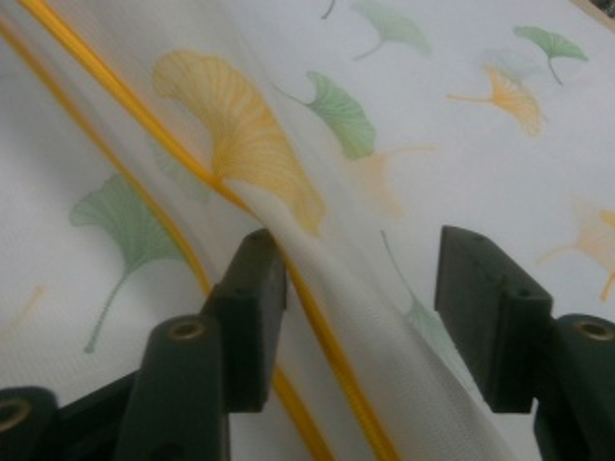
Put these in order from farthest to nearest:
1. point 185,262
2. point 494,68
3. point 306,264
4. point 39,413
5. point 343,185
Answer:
point 494,68, point 343,185, point 185,262, point 306,264, point 39,413

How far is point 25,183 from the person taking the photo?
0.477 ft

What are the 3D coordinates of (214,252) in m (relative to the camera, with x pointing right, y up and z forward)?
(-0.029, -0.007, 0.133)

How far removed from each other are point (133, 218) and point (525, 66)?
249 millimetres

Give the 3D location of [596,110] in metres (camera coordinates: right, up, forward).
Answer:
(0.181, 0.075, 0.253)

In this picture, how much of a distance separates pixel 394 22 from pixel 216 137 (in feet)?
0.563

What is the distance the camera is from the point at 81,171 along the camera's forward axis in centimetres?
14.4

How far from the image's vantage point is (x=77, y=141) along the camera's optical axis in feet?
0.494

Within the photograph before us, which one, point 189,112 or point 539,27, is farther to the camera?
point 539,27

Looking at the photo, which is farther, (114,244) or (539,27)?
(539,27)

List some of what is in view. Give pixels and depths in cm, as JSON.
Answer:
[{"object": "zipper", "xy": [341, 369], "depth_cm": 9.7}]

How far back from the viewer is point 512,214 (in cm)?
19.3

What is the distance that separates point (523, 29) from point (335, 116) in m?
0.180

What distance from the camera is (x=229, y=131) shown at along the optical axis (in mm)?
128

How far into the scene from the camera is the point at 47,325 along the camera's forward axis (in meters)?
0.125

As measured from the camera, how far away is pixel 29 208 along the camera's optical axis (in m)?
0.141

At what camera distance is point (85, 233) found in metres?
0.142

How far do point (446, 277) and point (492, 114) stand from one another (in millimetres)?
166
